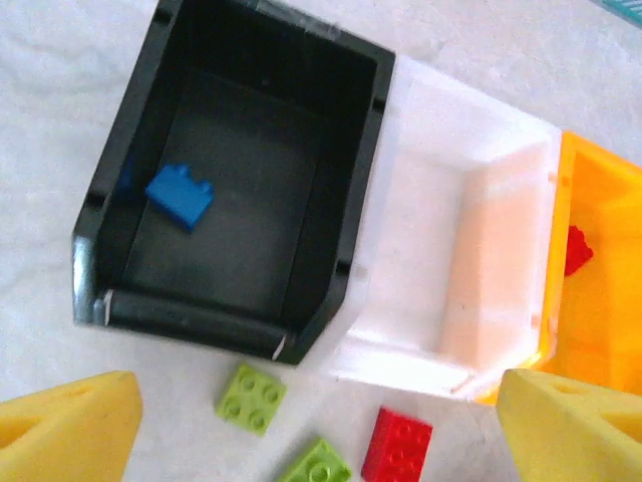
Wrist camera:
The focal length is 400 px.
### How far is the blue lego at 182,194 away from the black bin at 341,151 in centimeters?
10

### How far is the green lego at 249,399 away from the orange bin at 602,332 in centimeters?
28

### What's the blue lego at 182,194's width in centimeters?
3

